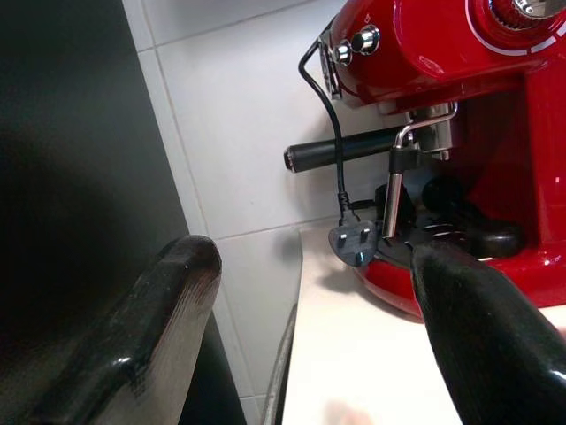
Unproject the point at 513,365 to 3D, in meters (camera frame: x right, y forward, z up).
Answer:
(0.038, 0.059, -0.025)

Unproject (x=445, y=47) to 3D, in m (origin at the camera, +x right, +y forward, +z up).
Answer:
(0.107, 0.241, 0.113)

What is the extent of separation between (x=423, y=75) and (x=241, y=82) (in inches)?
11.62

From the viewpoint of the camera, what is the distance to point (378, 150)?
14.13 inches

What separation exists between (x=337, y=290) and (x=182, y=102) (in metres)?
0.33

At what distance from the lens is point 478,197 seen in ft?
1.16

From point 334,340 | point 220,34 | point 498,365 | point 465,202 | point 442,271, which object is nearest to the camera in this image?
point 498,365

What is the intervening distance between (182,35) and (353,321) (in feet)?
1.38

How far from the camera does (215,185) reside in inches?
20.59

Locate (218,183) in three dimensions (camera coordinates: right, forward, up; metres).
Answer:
(-0.100, 0.522, 0.044)

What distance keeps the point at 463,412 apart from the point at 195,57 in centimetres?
50.8

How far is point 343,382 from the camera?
0.25m

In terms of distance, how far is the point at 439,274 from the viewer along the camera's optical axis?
0.08m

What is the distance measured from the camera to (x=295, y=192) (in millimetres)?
518

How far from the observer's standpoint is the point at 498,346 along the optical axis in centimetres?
6.3

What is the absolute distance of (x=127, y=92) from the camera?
0.40 metres

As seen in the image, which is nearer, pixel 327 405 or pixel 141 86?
pixel 327 405

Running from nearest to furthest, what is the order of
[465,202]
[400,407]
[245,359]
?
[400,407] → [465,202] → [245,359]

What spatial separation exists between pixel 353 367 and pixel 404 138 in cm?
18.3

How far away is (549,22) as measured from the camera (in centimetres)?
23.0

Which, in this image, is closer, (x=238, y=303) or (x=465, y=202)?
(x=465, y=202)

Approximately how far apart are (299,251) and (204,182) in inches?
6.85
